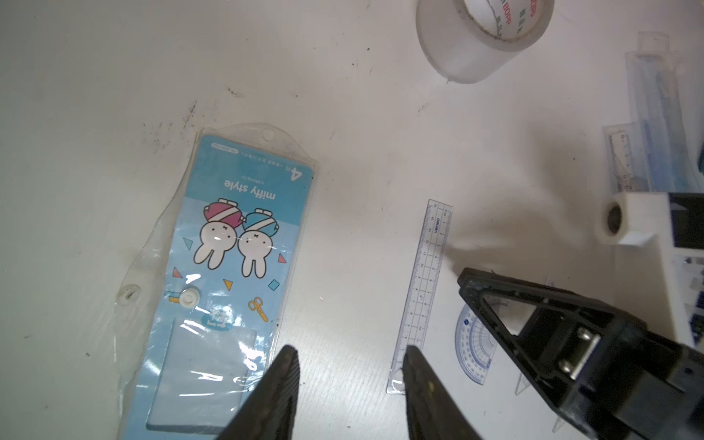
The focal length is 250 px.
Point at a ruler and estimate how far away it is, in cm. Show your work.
Pixel: (423, 294)
Edges: (406, 295), (433, 301)
Size in pixels = sqrt((433 - 406)^2 + (301 - 295)^2) = 28 px
Real size ≈ 2.6 cm
Depth = focal length * real size / size in pixels = 250 * 2.6 / 28 = 23.2 cm
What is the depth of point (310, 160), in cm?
19.8
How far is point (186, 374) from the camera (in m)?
0.178
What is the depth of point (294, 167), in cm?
19.3
